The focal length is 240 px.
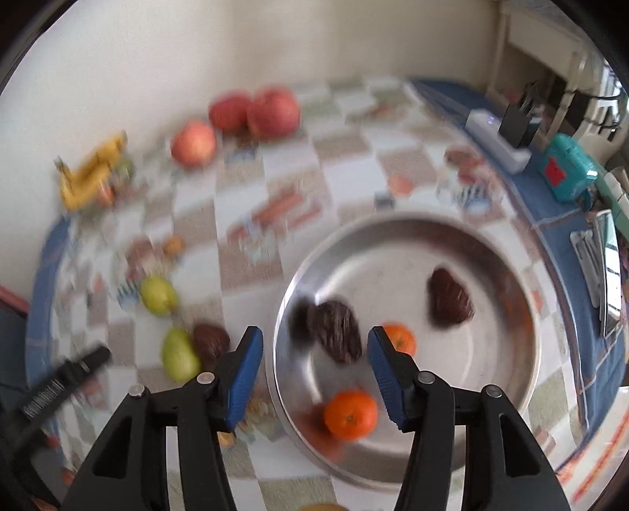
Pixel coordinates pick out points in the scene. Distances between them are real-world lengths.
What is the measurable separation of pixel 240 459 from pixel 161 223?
11.31 inches

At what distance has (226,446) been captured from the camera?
0.502 ft

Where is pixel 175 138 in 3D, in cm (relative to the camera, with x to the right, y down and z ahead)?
(-19.9, -19.0, 26.9)

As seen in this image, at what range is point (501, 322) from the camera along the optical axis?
166 mm

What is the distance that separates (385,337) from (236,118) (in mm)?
354

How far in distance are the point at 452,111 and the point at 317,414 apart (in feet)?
1.512

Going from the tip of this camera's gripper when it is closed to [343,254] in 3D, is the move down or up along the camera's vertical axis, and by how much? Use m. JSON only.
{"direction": "up", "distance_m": 0.049}

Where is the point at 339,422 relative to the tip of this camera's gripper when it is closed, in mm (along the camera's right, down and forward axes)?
(17, 67, 11)

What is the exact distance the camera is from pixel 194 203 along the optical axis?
26.9cm

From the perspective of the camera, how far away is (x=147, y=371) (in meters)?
0.200

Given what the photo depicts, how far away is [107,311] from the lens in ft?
0.776

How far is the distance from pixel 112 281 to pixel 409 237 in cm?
37.5

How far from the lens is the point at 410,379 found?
0.242 feet

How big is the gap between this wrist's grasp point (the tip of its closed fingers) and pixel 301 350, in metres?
0.062

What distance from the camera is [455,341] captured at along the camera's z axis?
17.5 centimetres

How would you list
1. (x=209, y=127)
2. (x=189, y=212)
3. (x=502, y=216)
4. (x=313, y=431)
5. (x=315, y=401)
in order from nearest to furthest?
(x=313, y=431) → (x=315, y=401) → (x=502, y=216) → (x=189, y=212) → (x=209, y=127)

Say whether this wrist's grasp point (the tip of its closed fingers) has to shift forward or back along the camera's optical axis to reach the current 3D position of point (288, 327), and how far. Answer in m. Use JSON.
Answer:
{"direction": "forward", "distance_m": 0.050}

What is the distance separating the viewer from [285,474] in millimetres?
149

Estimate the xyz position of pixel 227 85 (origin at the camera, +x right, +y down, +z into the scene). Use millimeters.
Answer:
(-156, -335, 321)

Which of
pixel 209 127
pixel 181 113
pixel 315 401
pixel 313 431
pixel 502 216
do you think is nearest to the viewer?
pixel 313 431

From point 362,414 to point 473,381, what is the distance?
0.106m

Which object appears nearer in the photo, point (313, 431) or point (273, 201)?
point (313, 431)

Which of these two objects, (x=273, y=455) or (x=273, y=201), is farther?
(x=273, y=201)

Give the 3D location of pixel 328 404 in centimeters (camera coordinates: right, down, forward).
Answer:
(1.1, 9.7, 15.5)

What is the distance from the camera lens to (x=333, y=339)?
168mm

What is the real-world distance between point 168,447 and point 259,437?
110 mm

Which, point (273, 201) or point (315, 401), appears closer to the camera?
point (315, 401)
